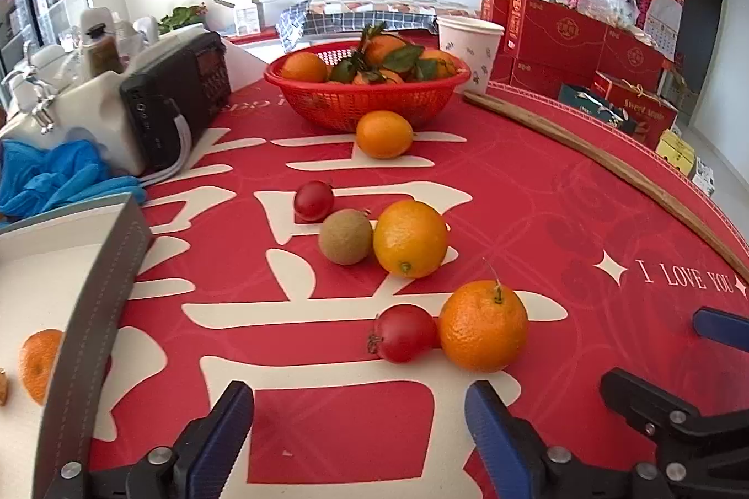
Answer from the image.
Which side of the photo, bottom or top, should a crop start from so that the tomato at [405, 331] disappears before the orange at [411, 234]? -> Bottom
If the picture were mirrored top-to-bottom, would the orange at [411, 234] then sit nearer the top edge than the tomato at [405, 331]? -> No
